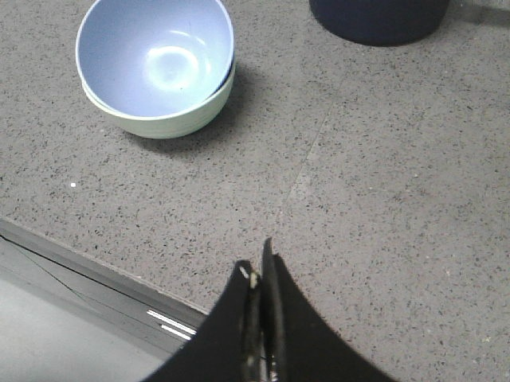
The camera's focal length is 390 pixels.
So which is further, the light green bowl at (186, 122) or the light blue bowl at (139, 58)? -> The light blue bowl.
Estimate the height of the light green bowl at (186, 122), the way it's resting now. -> Around 2.1 in.
